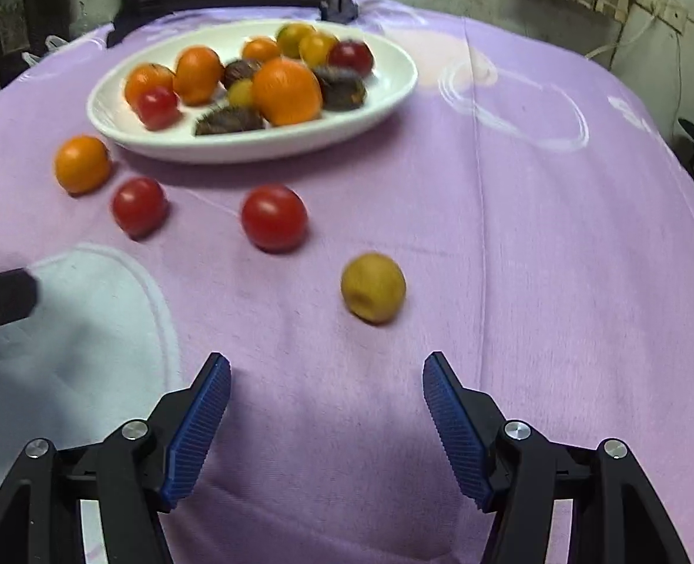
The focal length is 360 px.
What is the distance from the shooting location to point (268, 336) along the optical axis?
143 mm

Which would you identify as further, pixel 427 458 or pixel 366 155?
pixel 366 155

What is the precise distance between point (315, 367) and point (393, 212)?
0.094 meters

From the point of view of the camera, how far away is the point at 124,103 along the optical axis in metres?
0.226

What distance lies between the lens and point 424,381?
12.3cm

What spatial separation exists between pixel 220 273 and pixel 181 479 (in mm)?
106

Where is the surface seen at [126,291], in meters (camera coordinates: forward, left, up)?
(0.148, 0.103, -0.006)

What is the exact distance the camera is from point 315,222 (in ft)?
0.593

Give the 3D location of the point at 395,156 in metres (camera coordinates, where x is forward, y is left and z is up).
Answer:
(0.217, -0.031, 0.078)

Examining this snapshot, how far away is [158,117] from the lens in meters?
0.202

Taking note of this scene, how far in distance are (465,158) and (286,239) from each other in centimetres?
13.5

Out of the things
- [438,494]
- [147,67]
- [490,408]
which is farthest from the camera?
[147,67]

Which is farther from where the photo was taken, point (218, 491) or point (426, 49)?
point (426, 49)

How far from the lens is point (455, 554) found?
0.316 feet

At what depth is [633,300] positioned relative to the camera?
0.160 m

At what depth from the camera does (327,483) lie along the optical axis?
0.367ft

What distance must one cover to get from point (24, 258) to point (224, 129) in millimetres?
146
